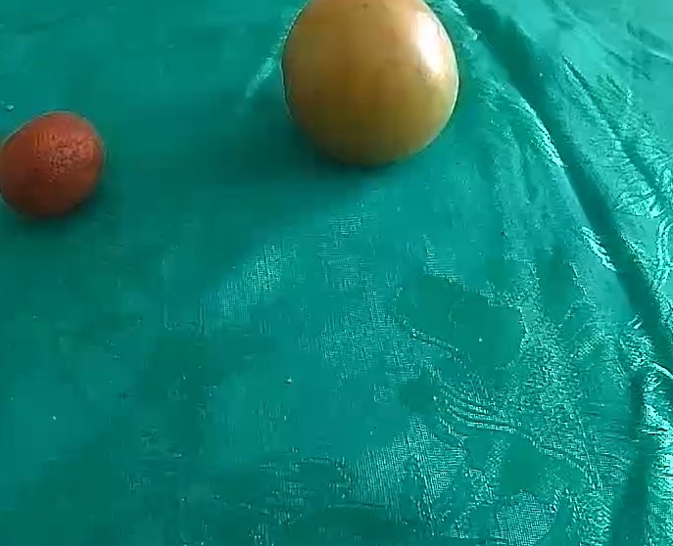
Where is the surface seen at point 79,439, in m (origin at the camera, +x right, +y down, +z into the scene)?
(-0.057, 0.034, 0.121)

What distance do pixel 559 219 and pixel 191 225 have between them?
0.325 ft

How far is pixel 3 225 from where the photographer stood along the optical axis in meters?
0.164

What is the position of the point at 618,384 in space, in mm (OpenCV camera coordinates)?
(66, 23, 128)

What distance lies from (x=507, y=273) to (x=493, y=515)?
0.204ft

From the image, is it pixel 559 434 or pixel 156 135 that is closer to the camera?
pixel 559 434

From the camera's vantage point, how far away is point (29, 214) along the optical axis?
156 mm

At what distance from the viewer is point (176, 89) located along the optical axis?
0.201 metres

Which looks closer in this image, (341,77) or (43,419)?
(43,419)

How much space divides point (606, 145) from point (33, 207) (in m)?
0.173

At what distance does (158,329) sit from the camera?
138mm

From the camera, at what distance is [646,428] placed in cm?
12.1

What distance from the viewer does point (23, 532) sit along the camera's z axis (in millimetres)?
108

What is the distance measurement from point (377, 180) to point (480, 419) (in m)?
0.075

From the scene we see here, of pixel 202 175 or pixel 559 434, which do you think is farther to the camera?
pixel 202 175

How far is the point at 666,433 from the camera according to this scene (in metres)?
0.120

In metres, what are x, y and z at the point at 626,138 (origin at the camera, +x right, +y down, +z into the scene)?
(0.095, -0.050, 0.185)

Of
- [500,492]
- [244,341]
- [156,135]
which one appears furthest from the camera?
[156,135]

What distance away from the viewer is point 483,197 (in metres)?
0.164

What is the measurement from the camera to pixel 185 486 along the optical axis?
11.5 cm

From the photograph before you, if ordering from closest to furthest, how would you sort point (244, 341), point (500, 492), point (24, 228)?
point (500, 492), point (244, 341), point (24, 228)

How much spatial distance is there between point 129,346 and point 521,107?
143mm
